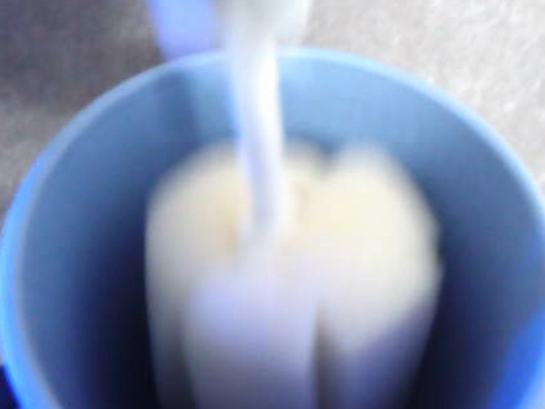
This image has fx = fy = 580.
Operator: Depth reading at the brush at <288, 283>?
Robot: 9.1 cm
Operator: closest to cam between the spot at pixel <341, 248> and the spot at pixel <282, 26>?
Robot: The spot at pixel <341, 248>
Operator: In this picture, how far from the camera is the spot at pixel <498, 336>?
Robot: 8.3 cm
Operator: How far away does the spot at pixel <436, 246> sit from the point where this was shot?
Robot: 10.2 cm
Operator: Find the depth of the spot at pixel <25, 142>.
Robot: 14.6 cm
Operator: How distant is the spot at pixel <341, 248> from the brush at <288, 283>?
Robot: 1.2 cm
Operator: between the spot at pixel <328, 156> and the spot at pixel <51, 91> which is further from camera
Robot: The spot at pixel <51, 91>
Operator: I'd like to know the distance between the spot at pixel <25, 142> and the spot at pixel <328, 156>.
Robot: 8.0 cm
